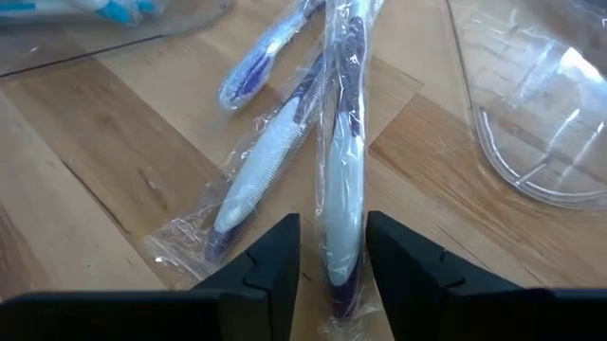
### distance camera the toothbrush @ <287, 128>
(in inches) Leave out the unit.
4.5

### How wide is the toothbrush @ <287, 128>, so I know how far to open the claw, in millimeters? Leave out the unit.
13

